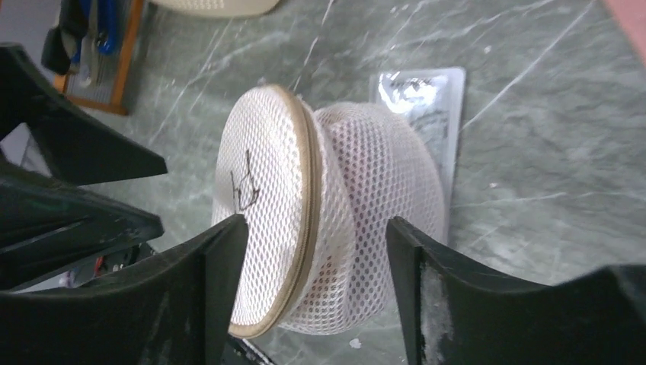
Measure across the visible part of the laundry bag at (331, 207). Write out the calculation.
Actual size ~ 17.9 cm
Edge pixels: (214, 213), (444, 203)
Size in pixels = sqrt((444 - 214)**2 + (213 - 203)**2) = 230 px
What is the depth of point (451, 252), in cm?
9.4
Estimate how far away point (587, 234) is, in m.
0.224
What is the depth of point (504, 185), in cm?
24.9
